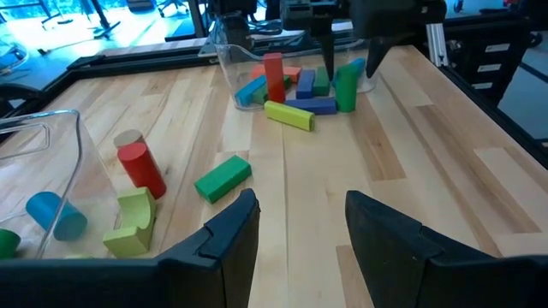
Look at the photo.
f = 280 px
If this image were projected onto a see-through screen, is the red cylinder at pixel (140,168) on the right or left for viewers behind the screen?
right
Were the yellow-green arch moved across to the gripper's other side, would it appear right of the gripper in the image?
yes
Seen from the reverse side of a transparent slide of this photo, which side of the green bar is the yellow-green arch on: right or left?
right
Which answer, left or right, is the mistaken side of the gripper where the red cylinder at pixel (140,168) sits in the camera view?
right
